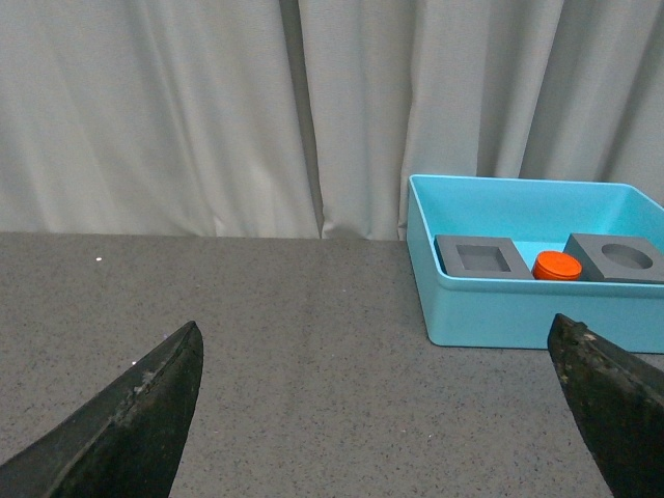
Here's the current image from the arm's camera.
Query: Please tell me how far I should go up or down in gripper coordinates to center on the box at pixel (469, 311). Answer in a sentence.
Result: Go 191 mm down.
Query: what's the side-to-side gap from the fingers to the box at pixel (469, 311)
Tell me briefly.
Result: Should be 129 mm right.
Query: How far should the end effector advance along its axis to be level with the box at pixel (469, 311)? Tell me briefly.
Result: The box at pixel (469, 311): 253 mm.
